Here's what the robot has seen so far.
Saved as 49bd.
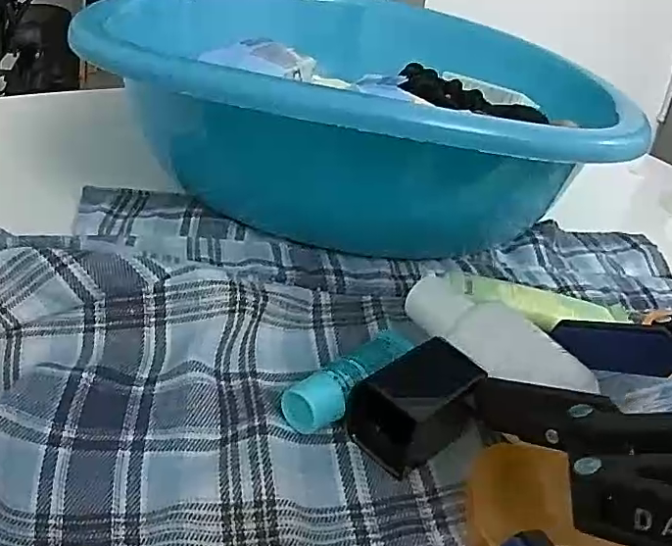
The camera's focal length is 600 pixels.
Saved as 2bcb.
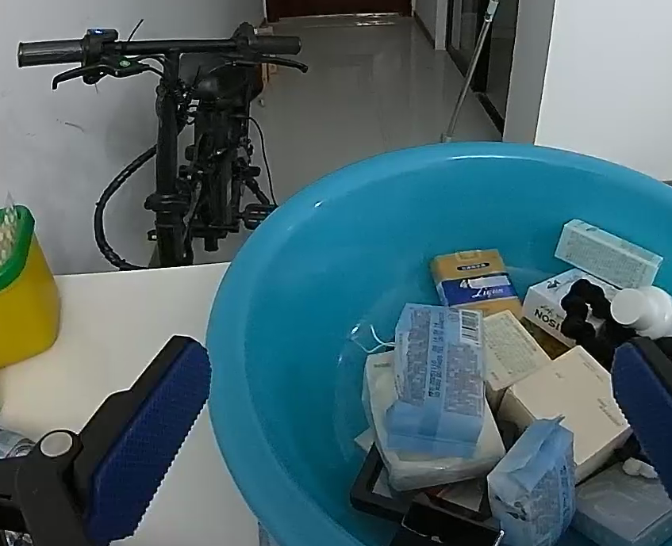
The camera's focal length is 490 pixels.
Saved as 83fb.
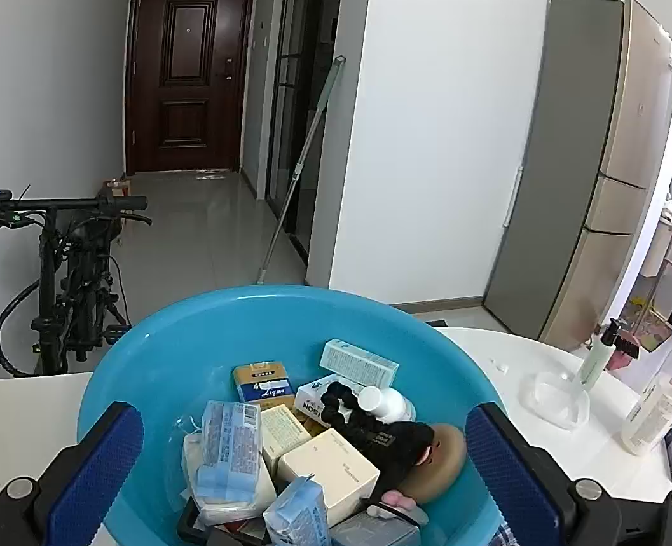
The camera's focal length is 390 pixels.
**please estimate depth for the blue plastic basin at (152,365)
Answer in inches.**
12.7

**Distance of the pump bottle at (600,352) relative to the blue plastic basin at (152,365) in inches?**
22.3

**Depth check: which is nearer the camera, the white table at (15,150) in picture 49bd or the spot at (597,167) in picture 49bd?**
white table at (15,150) in picture 49bd

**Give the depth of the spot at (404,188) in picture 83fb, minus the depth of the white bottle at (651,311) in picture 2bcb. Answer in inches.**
53.9

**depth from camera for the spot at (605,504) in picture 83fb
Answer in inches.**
2.3

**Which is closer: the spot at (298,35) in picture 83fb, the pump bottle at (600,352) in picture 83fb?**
pump bottle at (600,352) in picture 83fb

